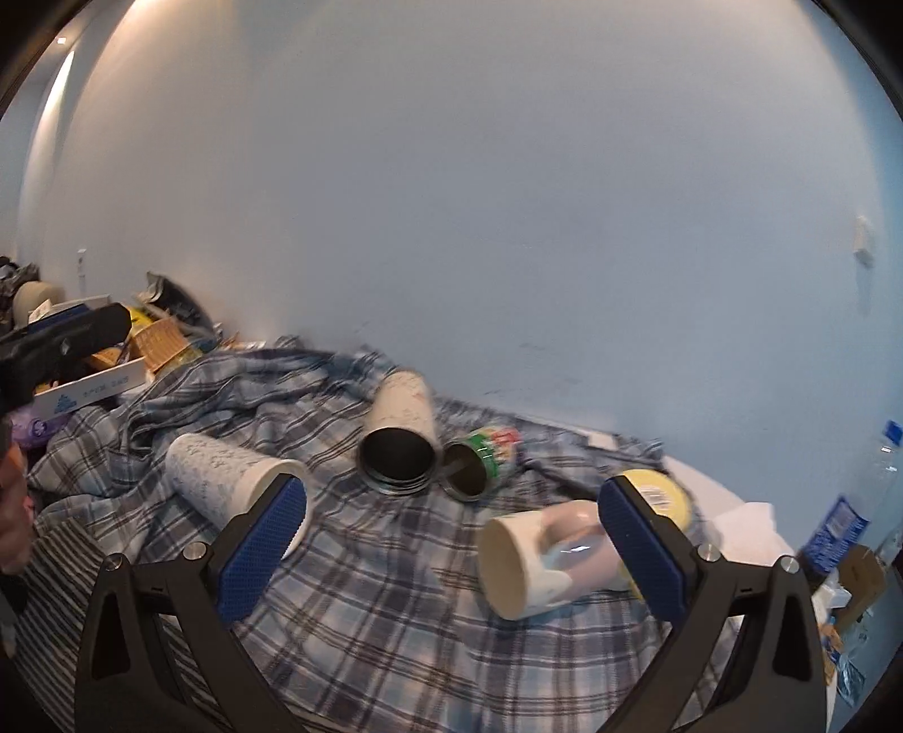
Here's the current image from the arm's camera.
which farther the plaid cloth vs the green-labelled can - The green-labelled can.
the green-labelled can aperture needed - 3.1in.
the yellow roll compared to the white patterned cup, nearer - The white patterned cup.
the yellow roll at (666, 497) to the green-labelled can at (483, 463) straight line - 7.0in.
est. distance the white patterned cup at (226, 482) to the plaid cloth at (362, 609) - 5.5in.
